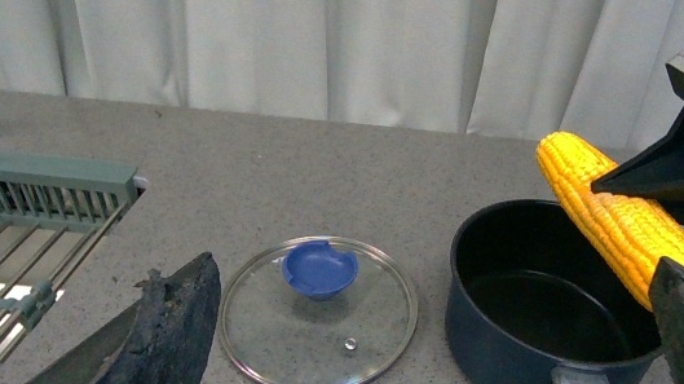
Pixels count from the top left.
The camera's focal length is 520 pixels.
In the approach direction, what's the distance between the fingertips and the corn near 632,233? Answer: 15.2cm
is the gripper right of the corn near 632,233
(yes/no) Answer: no
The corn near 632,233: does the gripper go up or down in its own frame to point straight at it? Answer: down
